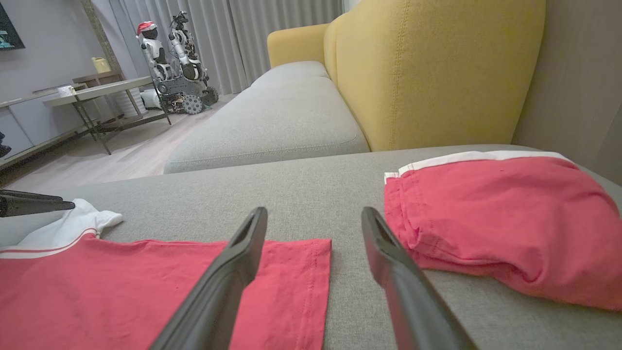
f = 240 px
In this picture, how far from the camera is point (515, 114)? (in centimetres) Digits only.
50.2

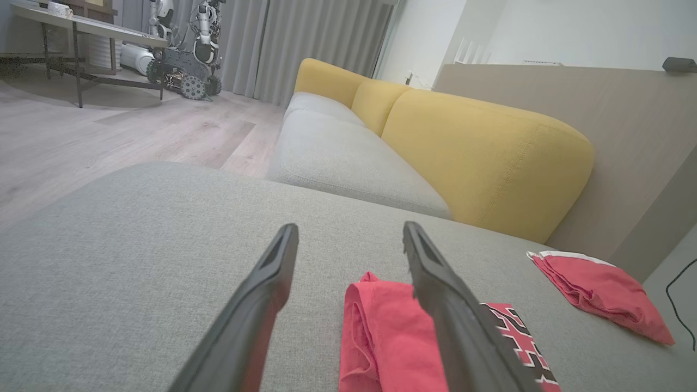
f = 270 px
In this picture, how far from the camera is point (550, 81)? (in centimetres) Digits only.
99.6

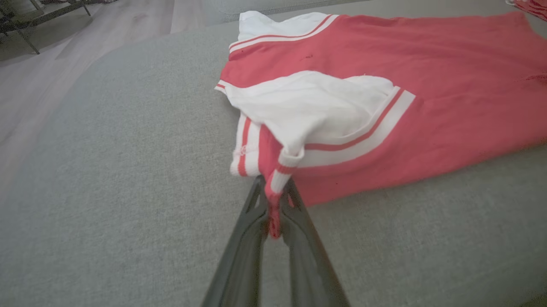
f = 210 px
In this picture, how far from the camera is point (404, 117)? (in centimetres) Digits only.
15.6

